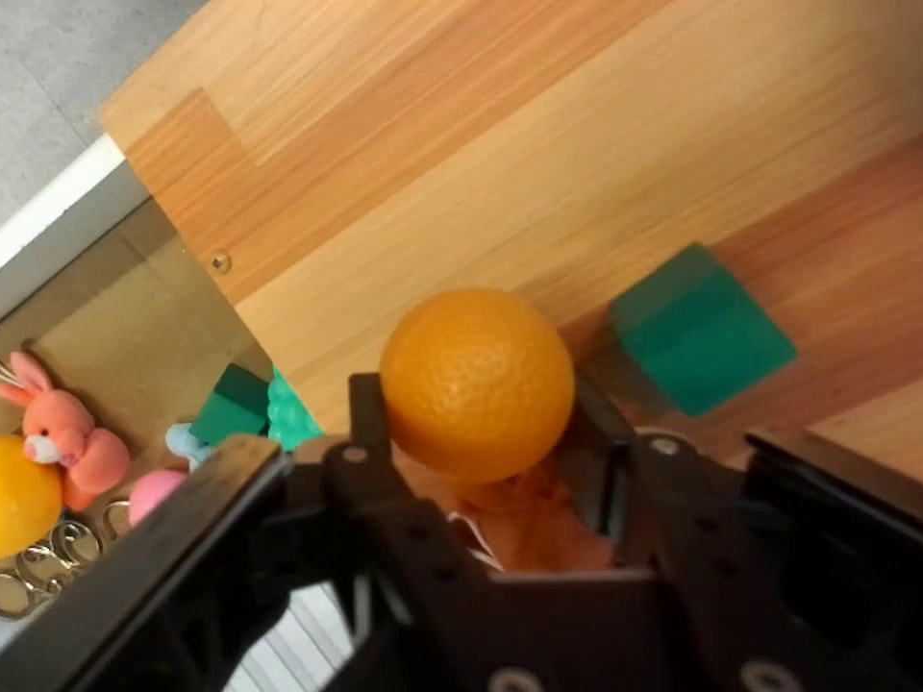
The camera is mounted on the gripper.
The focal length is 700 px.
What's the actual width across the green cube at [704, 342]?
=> Approximately 3.7cm.
